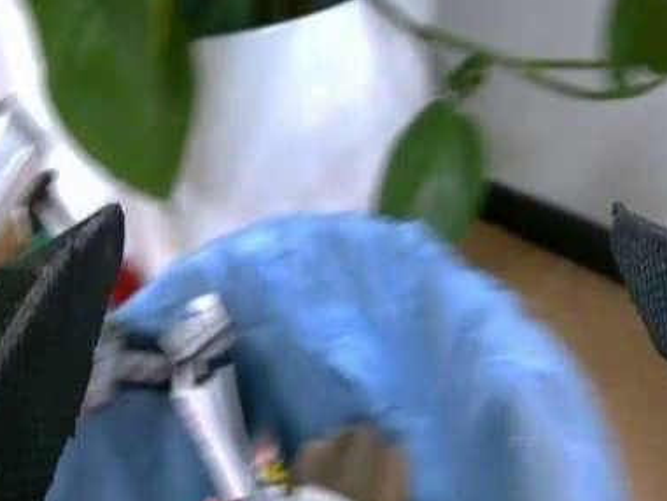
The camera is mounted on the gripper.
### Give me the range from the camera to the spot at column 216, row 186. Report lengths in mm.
Approx. 488 millimeters.

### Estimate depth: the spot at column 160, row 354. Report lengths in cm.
Approx. 29.0 centimeters.

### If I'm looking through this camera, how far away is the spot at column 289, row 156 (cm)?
Approx. 47.9 centimeters.

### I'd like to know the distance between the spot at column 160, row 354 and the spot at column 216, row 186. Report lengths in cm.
Approx. 21.4 centimeters.

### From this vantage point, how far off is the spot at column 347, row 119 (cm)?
Approx. 48.5 centimeters.

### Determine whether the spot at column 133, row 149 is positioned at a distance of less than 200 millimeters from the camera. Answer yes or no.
No.

